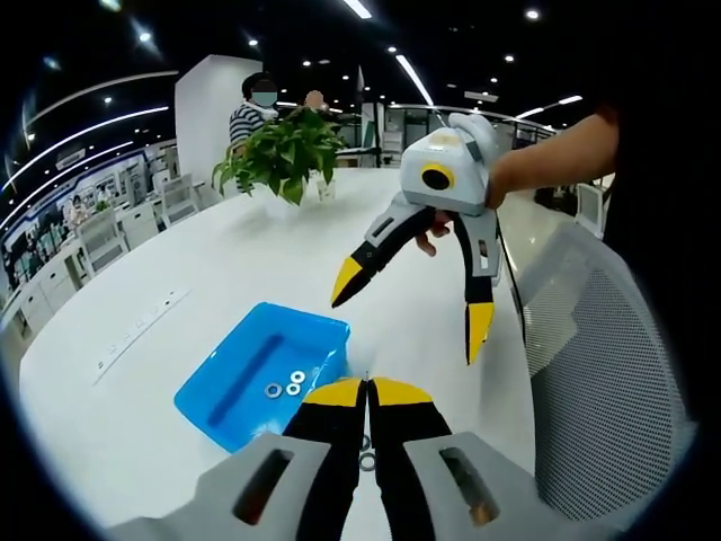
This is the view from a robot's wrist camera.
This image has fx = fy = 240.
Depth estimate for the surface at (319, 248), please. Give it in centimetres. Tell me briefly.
It's about 51.0 centimetres away.

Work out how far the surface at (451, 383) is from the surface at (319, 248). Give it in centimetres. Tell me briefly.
Straight line: 38.4 centimetres.

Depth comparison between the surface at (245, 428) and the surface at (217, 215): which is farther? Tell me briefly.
The surface at (217, 215) is further.

